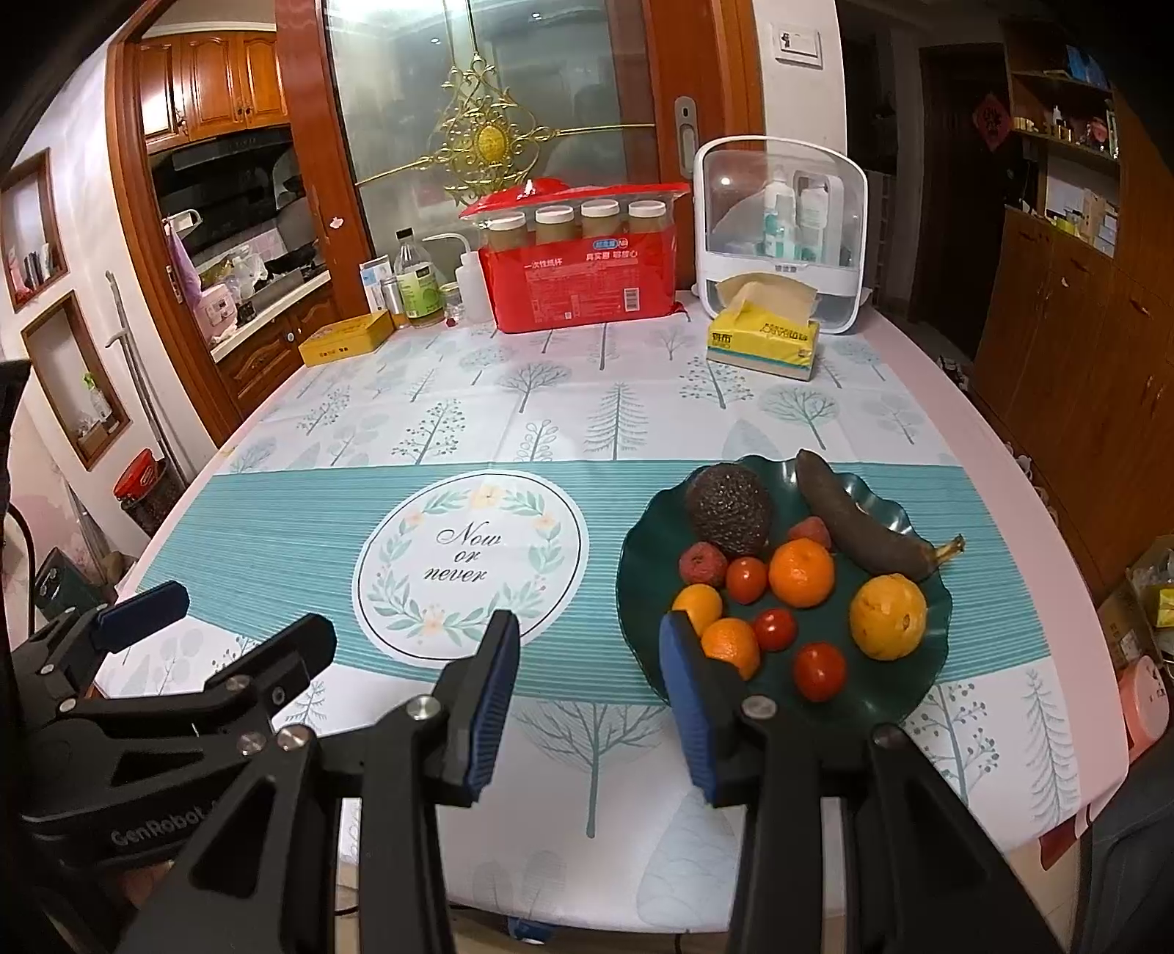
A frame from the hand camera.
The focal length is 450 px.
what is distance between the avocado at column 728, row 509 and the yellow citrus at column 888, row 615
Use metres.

0.126 m.

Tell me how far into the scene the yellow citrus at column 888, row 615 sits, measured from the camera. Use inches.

8.4 in.

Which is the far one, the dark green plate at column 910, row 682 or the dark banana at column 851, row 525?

The dark banana.

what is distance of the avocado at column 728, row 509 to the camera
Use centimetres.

28.5 cm.

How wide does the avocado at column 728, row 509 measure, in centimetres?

6.0 cm.

